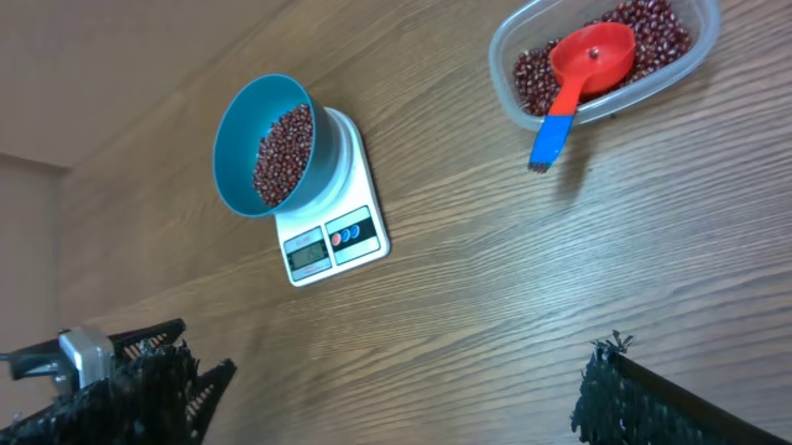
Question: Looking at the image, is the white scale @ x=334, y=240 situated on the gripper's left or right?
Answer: left

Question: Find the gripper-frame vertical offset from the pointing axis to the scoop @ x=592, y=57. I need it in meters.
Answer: up: 0.057

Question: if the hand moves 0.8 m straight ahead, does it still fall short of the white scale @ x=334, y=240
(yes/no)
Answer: No.

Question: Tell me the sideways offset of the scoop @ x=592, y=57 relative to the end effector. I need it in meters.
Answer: right: 0.173

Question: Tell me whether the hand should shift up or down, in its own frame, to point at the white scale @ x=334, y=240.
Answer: down

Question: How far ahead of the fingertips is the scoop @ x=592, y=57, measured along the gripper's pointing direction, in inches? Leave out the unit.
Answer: 12.1

